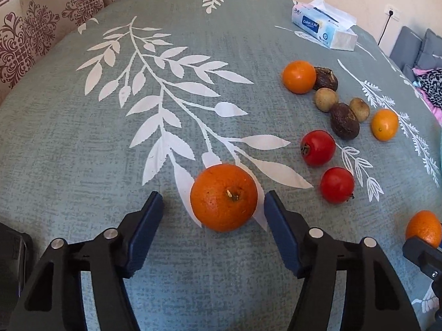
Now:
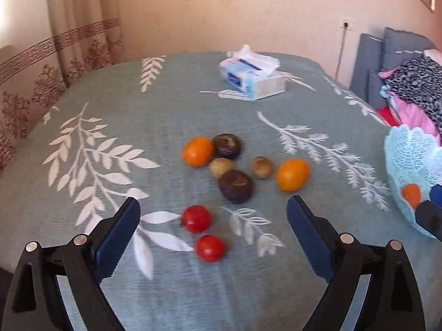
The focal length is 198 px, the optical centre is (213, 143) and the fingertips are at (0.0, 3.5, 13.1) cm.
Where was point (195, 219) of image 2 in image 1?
[322, 146]
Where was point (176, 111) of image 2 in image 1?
[254, 36]
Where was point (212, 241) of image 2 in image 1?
[344, 175]
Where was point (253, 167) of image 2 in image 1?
[354, 107]
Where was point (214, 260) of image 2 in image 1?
[343, 200]
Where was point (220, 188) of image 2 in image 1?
[331, 119]
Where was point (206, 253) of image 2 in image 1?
[341, 189]
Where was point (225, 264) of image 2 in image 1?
[344, 206]
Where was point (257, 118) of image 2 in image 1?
[339, 65]
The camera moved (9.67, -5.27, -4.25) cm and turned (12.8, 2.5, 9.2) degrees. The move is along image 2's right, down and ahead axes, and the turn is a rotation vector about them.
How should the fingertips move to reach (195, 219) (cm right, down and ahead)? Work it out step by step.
In image 1: (322, 146)
Lens distortion: too large to triangulate
Depth by eye ≈ 17.6 cm
Right of the camera ≈ -1.7 cm
Down from the camera ≈ 7.2 cm
Offset = (right, down, depth) − fingertips = (-1.7, 7.2, 17.6) − (0.0, 3.5, 13.1) = (-1.7, 3.7, 4.5) cm
Is that point where the fingertips would close? no
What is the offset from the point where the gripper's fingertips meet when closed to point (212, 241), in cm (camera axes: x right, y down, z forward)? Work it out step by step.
In image 1: (344, 175)
Lens distortion: too large to triangulate
Depth by eye ≈ 15.9 cm
Right of the camera ≈ -0.1 cm
Down from the camera ≈ 8.6 cm
Offset = (right, down, depth) − fingertips = (-0.1, 8.6, 15.9) − (0.0, 3.5, 13.1) = (-0.1, 5.1, 2.8) cm
Is that point where the fingertips would close? no
